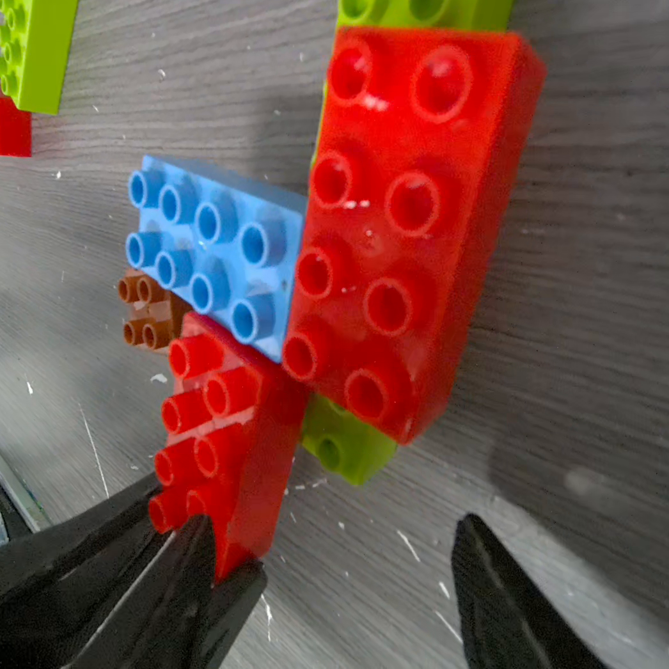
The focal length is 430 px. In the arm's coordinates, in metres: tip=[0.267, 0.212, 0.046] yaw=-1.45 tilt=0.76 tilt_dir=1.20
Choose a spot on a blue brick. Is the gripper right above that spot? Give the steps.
Blue brick: pixel (216, 238)
Going straight down, the gripper lands at: (423, 467)
Error right in the picture ≈ -0.029 m
Error up in the picture ≈ 0.060 m
Picture right, in the arm's axes = (cos(yaw), sin(yaw)) = (cos(-1.45), sin(-1.45)) = (0.121, -0.993)
Picture up, in the arm's axes = (-sin(yaw), cos(yaw)) = (0.993, 0.121)
Move = error right × picture right + error up × picture up = -0.029 × (0.121, -0.993) + 0.060 × (0.993, 0.121) = (0.056, 0.036) m
Target = tip + move = (0.267, 0.212) + (0.056, 0.036) = (0.323, 0.248) m
Distance to move = √(0.056² + 0.036²) = 0.067 m
Lined up (within 0.02 m)? 0.067 ≥ 0.02, so no
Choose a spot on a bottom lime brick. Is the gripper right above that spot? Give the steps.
Bottom lime brick: pixel (361, 459)
Going straight down, the gripper lands at: (423, 467)
Error right in the picture ≈ -0.004 m
Error up in the picture ≈ 0.010 m
Picture right, in the arm's axes = (cos(yaw), sin(yaw)) = (cos(-1.45), sin(-1.45)) = (0.121, -0.993)
Picture up, in the arm's axes = (-sin(yaw), cos(yaw)) = (0.993, 0.121)
Move = error right × picture right + error up × picture up = -0.004 × (0.121, -0.993) + 0.010 × (0.993, 0.121) = (0.009, 0.005) m
Target = tip + move = (0.267, 0.212) + (0.009, 0.005) = (0.276, 0.217) m
Distance to move = √(0.009² + 0.005²) = 0.010 m
Lined up (within 0.02 m)? 0.010 < 0.02, so yes
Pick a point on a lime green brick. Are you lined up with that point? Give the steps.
Lime green brick: pixel (37, 4)
Going straight down, the gripper lands at: (423, 467)
Error right in the picture ≈ -0.198 m
Error up in the picture ≈ 0.161 m
Picture right, in the arm's axes = (cos(yaw), sin(yaw)) = (cos(-1.45), sin(-1.45)) = (0.121, -0.993)
Picture up, in the arm's axes = (-sin(yaw), cos(yaw)) = (0.993, 0.121)
Move = error right × picture right + error up × picture up = -0.198 × (0.121, -0.993) + 0.161 × (0.993, 0.121) = (0.136, 0.216) m
Target = tip + move = (0.267, 0.212) + (0.136, 0.216) = (0.403, 0.428) m
Distance to move = √(0.136² + 0.216²) = 0.255 m
Lined up (within 0.02 m)? 0.255 ≥ 0.02, so no
